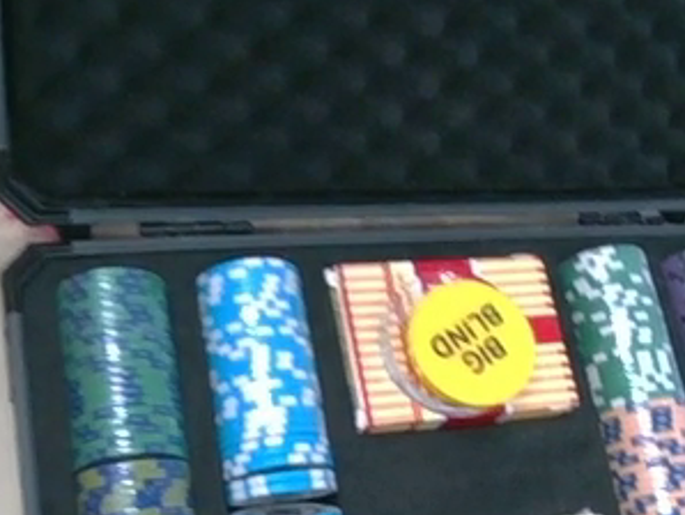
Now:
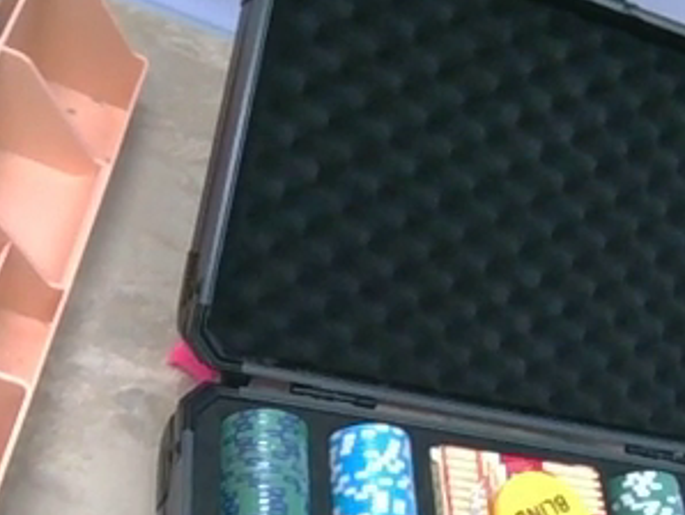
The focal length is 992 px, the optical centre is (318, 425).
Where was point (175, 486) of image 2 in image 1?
[14, 379]
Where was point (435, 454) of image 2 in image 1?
[331, 277]
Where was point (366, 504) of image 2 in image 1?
[244, 364]
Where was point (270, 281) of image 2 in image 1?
[87, 98]
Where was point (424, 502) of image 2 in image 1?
[322, 340]
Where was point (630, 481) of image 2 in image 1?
[585, 263]
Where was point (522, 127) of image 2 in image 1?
out of view
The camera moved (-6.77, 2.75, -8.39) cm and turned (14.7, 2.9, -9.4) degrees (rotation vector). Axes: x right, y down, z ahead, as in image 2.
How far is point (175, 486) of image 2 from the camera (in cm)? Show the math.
In image 1: (14, 379)
Lens distortion: small
With the camera's turn undone = (14, 379) rotated by (-14.7, -2.9, 9.4) degrees = (-56, 581)
Disparity in x = -56 − 175 = -231 px
Pixels from centre = -56 − 318 = -374 px
Depth = (focal length × move right − pixels from centre × move ahead) ÷ disparity = (992 × (-6.77) − (-374) × (-8.39)) ÷ (-231) = (-6715.84 − 3137.86) ÷ (-231) = -9853.7 ÷ (-231) = 42.7 cm
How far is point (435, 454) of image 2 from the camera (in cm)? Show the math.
In image 1: (331, 277)
Lens distortion: small
With the camera's turn undone = (331, 277) rotated by (-14.7, -2.9, 9.4) degrees = (284, 532)
Disparity in x = 284 − 435 = -151 px
Pixels from centre = 284 − 318 = -34 px
Depth = (focal length × move right − pixels from centre × move ahead) ÷ disparity = (992 × (-6.77) − (-34) × (-8.39)) ÷ (-151) = (-6715.84 − 285.26) ÷ (-151) = -7001.1 ÷ (-151) = 46.4 cm
